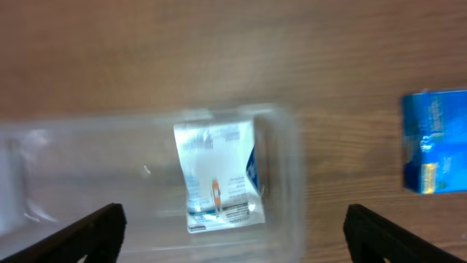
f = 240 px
sideways move to the container located at (x=82, y=164) (inches): 7 to the left
distance camera to the container located at (x=82, y=164) (inches): 10
